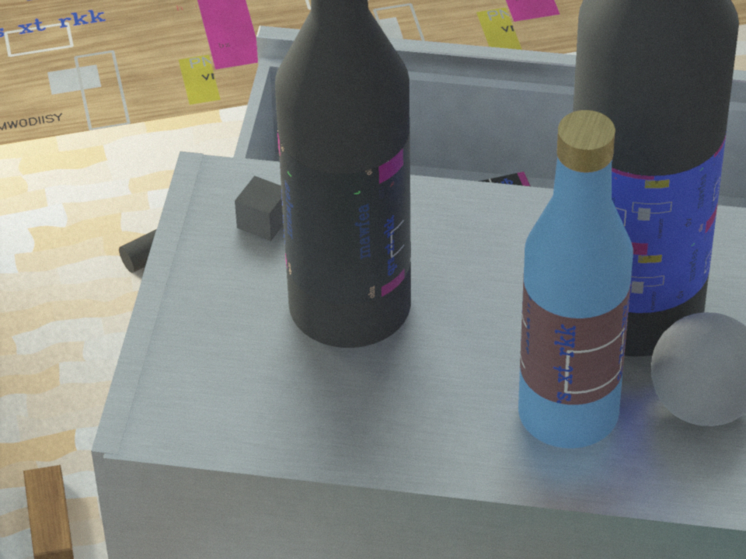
Operator: Quick one: depth of the bottle at (576, 295)? Measure in meters. Digits only.
Robot: 1.38
Operator: Give the depth of pixel (248, 231) relative to the camera. Measure in meters. Digits only.
Robot: 1.60
Operator: I want to know how far the block at (259, 208) is from the camera. Measure in meters. Digits only.
Robot: 1.58
Operator: Which is nearest the camera out of the ball at (702, 369) and pixel (57, 400)?
Robot: ball at (702, 369)
Operator: what is distance of pixel (301, 383) to the camera
Measure in meters. Digits only.
Robot: 1.51
